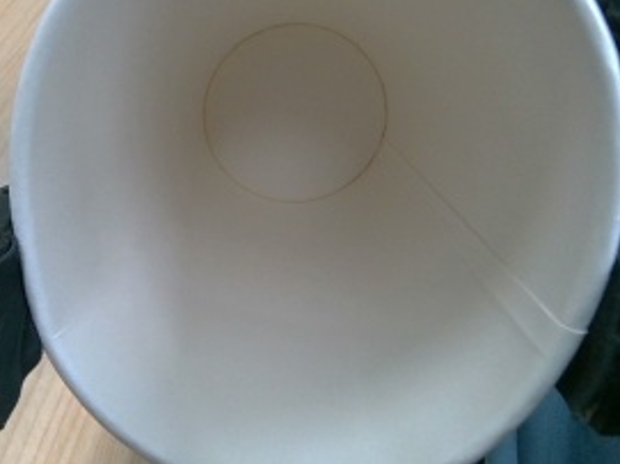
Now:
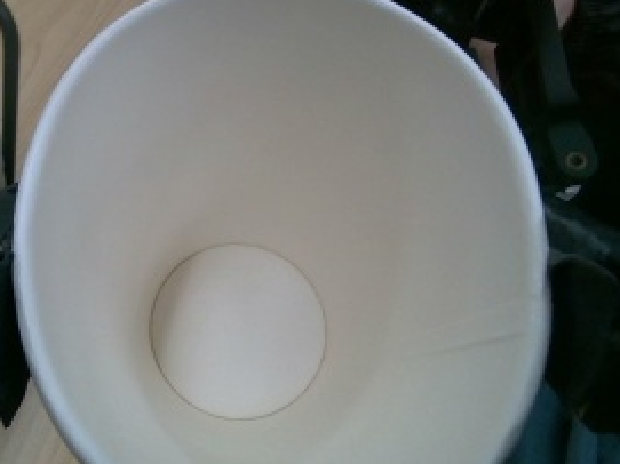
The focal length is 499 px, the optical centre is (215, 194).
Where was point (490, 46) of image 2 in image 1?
hidden
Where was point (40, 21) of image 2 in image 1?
out of view
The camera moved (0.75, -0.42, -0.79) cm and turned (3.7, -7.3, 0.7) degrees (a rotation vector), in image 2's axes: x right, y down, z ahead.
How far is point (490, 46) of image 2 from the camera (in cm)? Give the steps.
Same point in image 1: hidden, so can't triangulate
Depth by eye ≈ 17.9 cm
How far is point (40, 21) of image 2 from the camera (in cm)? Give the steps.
Same point in image 1: out of view, so can't triangulate
Depth by eye ≈ 39.9 cm
